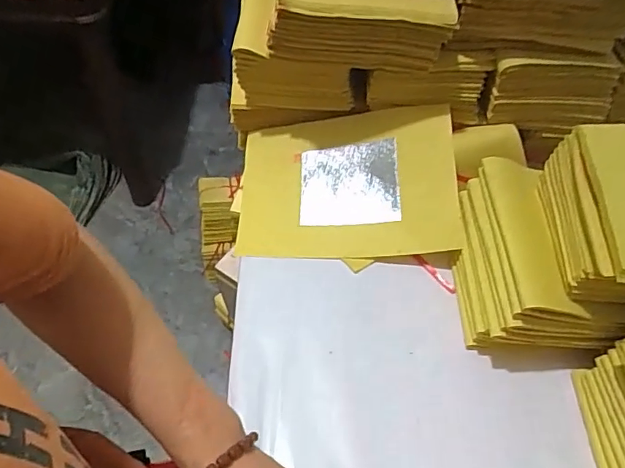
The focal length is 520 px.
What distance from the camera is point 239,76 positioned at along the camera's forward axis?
54.4 centimetres

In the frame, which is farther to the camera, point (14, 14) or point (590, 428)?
point (14, 14)

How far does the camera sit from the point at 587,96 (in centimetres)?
52.8

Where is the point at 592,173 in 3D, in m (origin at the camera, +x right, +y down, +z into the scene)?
(0.211, -0.046, 0.389)

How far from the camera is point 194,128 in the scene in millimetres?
2023

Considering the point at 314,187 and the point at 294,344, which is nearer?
the point at 294,344

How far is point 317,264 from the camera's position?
525mm

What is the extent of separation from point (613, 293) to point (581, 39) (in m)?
0.26

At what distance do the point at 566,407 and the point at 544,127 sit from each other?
29.2 centimetres

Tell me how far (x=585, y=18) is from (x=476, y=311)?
0.29 m

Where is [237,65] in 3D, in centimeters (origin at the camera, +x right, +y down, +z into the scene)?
(-7.7, -17.4, 53.1)

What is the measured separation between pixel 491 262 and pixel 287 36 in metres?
0.28

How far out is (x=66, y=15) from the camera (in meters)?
1.20

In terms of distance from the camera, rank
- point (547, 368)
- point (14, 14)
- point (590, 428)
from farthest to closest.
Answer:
1. point (14, 14)
2. point (547, 368)
3. point (590, 428)

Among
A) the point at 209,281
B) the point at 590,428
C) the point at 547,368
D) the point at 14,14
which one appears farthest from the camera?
the point at 209,281

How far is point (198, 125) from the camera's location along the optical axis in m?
2.02

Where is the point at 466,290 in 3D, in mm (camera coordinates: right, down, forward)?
(147, 54, 492)

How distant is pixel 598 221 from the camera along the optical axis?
1.236 ft

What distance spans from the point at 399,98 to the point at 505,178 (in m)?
0.15

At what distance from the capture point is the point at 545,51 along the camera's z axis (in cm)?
51.6

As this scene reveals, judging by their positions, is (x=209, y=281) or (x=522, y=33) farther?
(x=209, y=281)

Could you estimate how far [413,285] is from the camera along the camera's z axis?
0.51 meters

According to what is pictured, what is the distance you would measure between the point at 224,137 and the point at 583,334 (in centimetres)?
174.9
